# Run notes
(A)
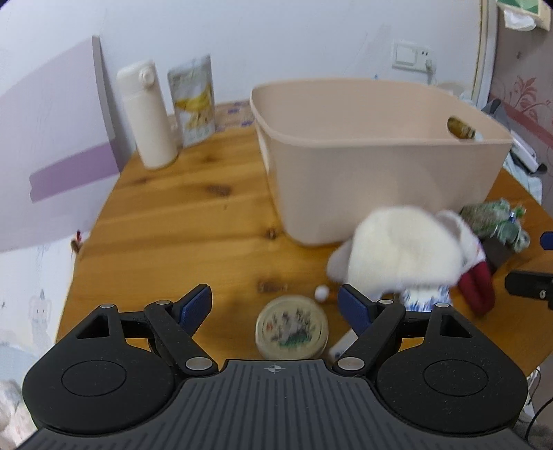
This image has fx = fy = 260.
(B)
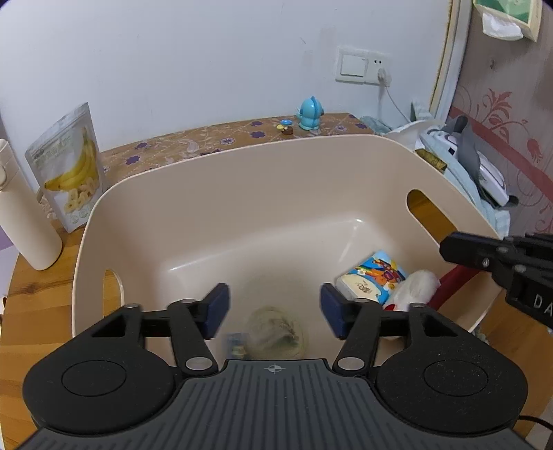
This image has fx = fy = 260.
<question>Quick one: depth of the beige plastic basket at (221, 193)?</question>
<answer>About 0.236m.</answer>
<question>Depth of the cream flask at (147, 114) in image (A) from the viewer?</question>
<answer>About 0.331m.</answer>
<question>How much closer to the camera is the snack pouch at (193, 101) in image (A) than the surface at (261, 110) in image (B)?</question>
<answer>0.134m.</answer>
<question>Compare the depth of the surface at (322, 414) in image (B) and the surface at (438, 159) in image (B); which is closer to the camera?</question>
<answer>The surface at (322, 414) in image (B).</answer>
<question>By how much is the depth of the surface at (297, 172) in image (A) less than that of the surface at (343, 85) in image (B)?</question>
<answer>0.369m.</answer>
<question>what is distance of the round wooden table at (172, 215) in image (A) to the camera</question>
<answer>About 0.311m.</answer>
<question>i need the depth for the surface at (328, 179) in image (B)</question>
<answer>About 0.273m.</answer>
